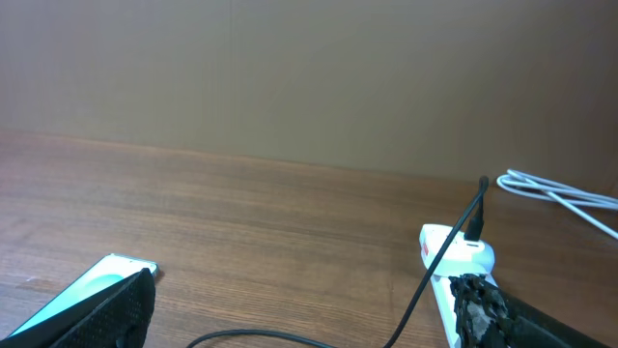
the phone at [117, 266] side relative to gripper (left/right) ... left
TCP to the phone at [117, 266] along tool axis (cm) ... 19.4
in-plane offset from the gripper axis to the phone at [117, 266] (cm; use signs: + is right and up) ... -20.8, -16.3
